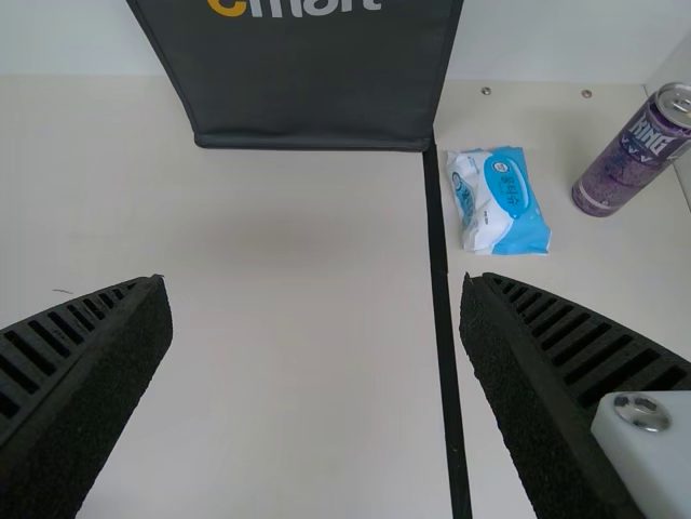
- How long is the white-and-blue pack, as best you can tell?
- 12.0 cm
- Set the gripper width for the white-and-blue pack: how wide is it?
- 8.1 cm
